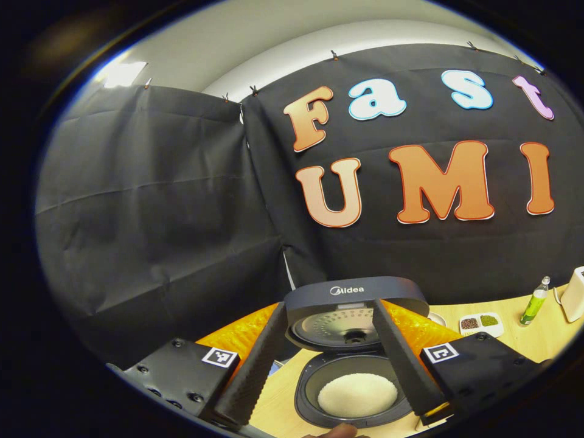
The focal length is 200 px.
Input: Where along the depth axis is the rice cooker at <353, 358>, counting from the camera?
Output: 29.7 cm
Input: How far apart, point to point, are pixel <168, 217> and pixel <436, 121>?
Output: 105.2 cm
Input: Identify whichever of pixel <247, 142> and pixel <297, 300> lies farther from the camera.
Output: Pixel <247, 142>
